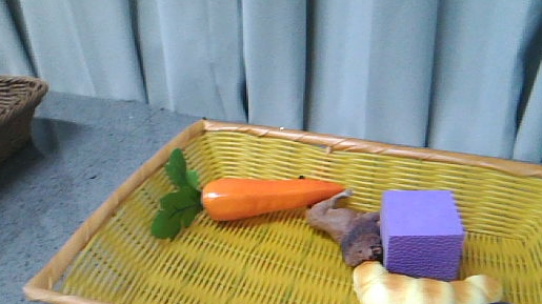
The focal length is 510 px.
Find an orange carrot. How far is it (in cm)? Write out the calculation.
Location: (227, 198)
Edges: (202, 199), (324, 199)
Size in the image = 324 − 202 = 122 px
Actual size ≈ 11.8 cm
Depth = focal length × actual size / size in the image = 510 × 11.8 / 122 = 49.3 cm
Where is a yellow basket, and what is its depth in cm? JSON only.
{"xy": [208, 291], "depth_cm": 43.5}
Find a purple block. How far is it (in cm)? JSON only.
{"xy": [422, 228], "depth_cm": 41.3}
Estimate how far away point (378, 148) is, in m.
0.513
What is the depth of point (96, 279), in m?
0.395
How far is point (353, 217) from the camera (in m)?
0.472
